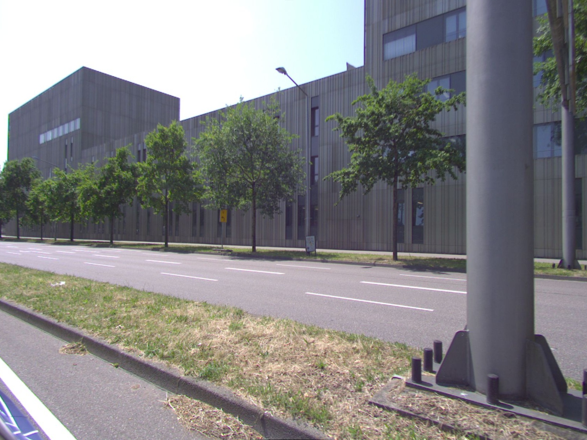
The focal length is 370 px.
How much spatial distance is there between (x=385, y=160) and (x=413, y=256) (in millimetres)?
5627

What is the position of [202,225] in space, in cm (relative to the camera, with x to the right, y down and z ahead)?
(-971, 58, 3892)

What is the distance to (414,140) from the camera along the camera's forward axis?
55.4ft

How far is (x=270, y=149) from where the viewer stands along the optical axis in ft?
85.6

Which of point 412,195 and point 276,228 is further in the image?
point 276,228

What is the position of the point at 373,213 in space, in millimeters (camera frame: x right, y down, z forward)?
(5756, -462, 26361)

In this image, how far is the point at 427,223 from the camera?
23.9 meters

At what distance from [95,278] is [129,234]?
133ft

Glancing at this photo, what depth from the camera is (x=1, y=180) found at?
2148 inches

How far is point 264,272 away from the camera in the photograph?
1331 cm

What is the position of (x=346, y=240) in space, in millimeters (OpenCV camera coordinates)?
(4024, 1527, 27592)

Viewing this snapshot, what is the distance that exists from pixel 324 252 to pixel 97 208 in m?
24.6

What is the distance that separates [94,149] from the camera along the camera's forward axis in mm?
54984

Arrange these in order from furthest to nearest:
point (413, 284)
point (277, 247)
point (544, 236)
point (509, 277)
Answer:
point (277, 247) → point (544, 236) → point (509, 277) → point (413, 284)

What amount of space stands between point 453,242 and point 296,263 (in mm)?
10708

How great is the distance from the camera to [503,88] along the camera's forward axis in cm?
235

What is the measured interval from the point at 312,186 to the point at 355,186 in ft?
30.7

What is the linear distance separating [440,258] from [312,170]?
13.4m

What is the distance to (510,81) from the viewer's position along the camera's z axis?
7.74 ft

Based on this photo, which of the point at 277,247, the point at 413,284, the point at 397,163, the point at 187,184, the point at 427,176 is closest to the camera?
the point at 413,284

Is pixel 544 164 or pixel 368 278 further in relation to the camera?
pixel 544 164

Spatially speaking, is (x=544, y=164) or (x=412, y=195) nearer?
(x=544, y=164)

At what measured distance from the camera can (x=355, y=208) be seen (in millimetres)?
27234
